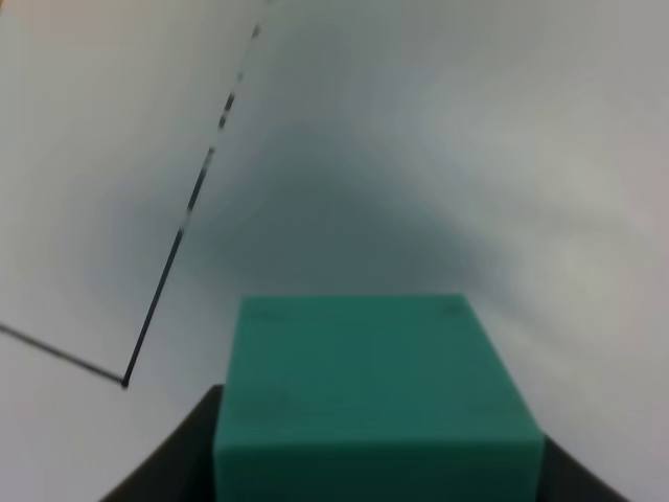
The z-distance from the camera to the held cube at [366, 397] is 99 mm.
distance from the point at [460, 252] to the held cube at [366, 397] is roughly 138 mm
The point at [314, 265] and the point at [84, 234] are 89 mm apart.
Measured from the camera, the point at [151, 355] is 248 mm away.
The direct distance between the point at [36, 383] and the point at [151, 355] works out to 49 mm.
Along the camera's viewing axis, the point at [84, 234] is 243 mm out.
